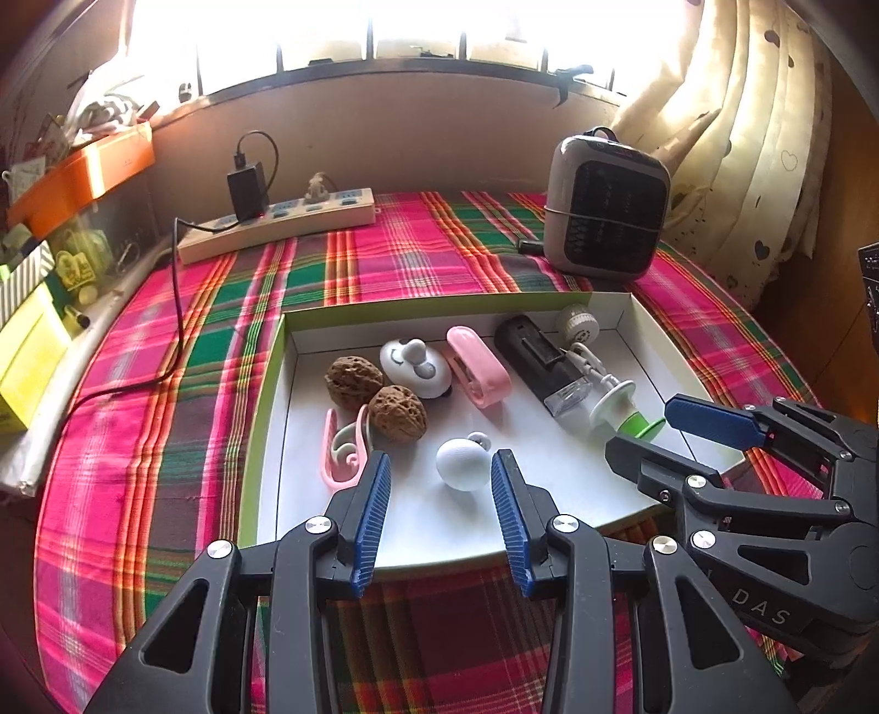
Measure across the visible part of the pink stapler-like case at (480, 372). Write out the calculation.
Actual size ≈ 4.9 cm
Edges: (452, 327), (499, 402)
Size in the image = √((499 − 452)² + (402 − 327)²) = 89 px
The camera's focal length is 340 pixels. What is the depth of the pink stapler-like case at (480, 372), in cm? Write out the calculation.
Distance from the camera = focal length × actual size / size in the image = 340 × 4.9 / 89 = 18.7 cm
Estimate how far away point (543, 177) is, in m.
0.494
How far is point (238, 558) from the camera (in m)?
0.064
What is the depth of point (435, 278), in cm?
27.9
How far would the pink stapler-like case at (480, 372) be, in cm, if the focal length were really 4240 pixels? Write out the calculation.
Distance from the camera = focal length × actual size / size in the image = 4240 × 4.9 / 89 = 233.4 cm
